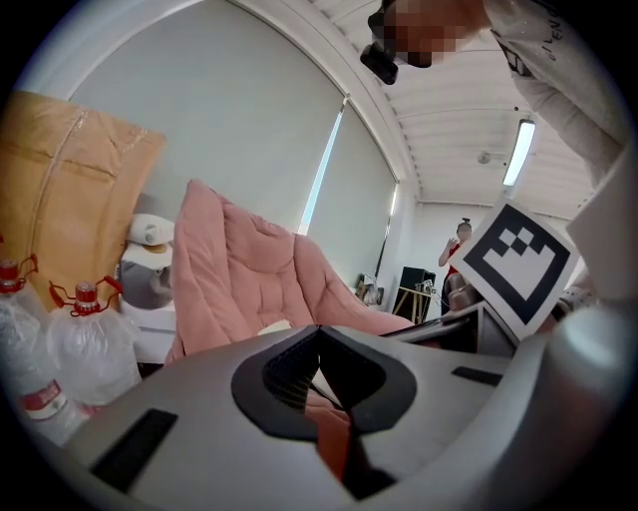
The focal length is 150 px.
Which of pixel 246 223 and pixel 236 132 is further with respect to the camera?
pixel 236 132

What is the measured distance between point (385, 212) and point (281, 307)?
7.291 feet

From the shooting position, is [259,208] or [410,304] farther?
[410,304]

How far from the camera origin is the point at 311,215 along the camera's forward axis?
112.2 cm

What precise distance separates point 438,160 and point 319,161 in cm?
233.4

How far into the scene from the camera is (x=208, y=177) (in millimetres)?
605

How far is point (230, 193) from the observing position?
0.699 meters

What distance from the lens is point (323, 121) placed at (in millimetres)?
1045

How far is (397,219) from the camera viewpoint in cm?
231.4

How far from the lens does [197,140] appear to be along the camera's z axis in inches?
20.31

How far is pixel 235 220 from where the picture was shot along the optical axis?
0.429 m

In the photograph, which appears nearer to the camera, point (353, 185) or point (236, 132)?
point (236, 132)

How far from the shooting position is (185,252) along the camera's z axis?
0.622 ft

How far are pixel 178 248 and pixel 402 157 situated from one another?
109.11 inches

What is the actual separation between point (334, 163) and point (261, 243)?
110.8 cm

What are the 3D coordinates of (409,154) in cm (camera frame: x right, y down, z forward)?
(150.9, -162.9, 196.0)

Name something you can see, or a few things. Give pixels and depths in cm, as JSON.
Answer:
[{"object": "chair", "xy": [239, 290], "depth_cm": 37.0}]

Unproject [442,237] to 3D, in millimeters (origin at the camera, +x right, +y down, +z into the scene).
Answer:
(2556, -344, 2537)
